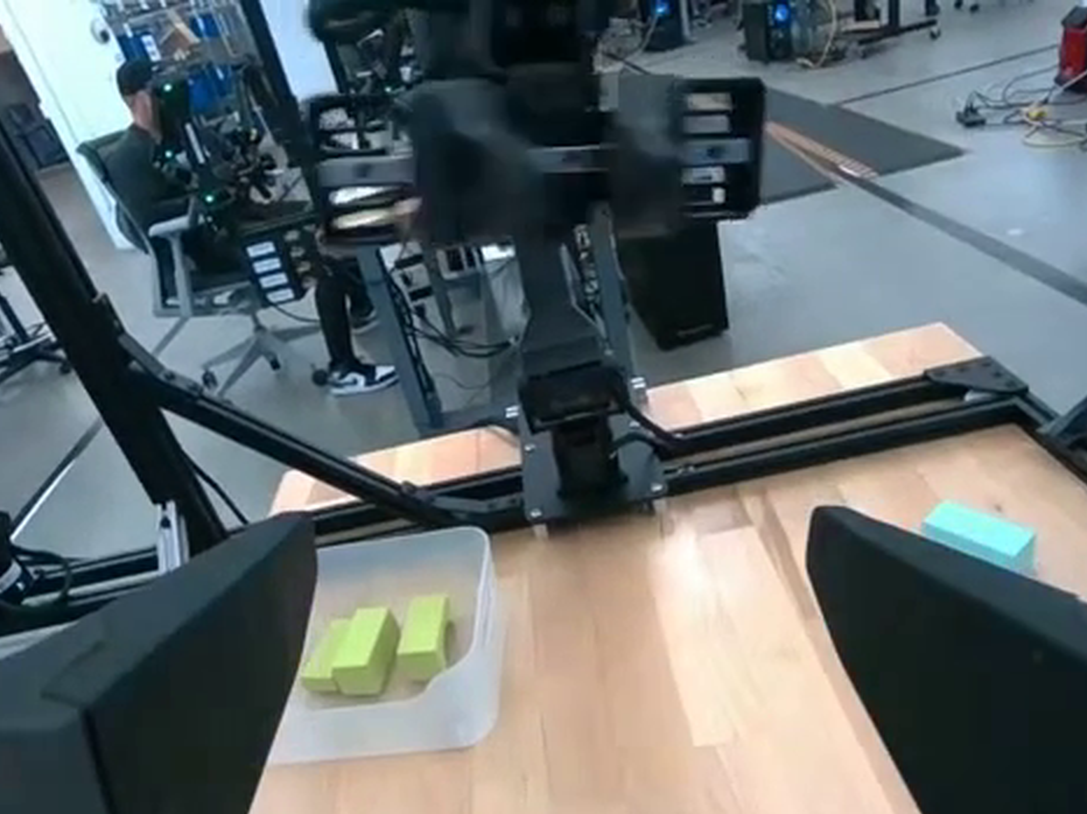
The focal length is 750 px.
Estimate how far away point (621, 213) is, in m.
0.312
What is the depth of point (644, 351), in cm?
262.1
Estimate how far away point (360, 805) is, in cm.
47.9
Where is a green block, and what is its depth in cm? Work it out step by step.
Position in the image: (425, 626)
Endpoints: (421, 680), (425, 596)
Size in the image = sqrt((425 - 421)^2 + (680 - 596)^2) = 84 px
Physical size: about 6.2 cm
Distance from the camera = focal length * physical size / size in the image = 750 * 6.2 / 84 = 55.4 cm
